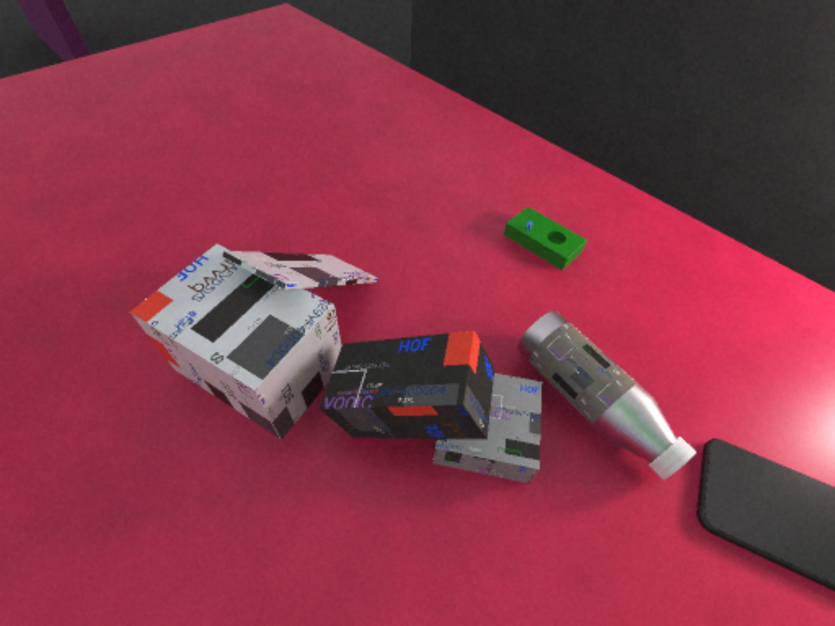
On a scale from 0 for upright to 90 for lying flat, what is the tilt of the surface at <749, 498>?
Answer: 90 deg
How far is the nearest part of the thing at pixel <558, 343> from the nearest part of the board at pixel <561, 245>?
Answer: 84 millimetres
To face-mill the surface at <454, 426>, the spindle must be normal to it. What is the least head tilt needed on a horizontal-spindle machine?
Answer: 0 deg
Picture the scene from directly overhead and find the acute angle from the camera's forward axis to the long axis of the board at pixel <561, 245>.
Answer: 50 deg
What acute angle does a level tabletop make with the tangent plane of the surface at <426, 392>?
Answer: 26 deg
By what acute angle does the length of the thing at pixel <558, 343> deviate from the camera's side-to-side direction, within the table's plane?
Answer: 54 deg
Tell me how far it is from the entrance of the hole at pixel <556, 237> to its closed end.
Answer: 9 millimetres
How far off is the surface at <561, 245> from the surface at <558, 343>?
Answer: 145 millimetres
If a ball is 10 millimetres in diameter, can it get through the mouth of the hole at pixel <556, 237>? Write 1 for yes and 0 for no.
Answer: 1
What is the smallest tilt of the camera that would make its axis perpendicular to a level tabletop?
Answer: 37 deg
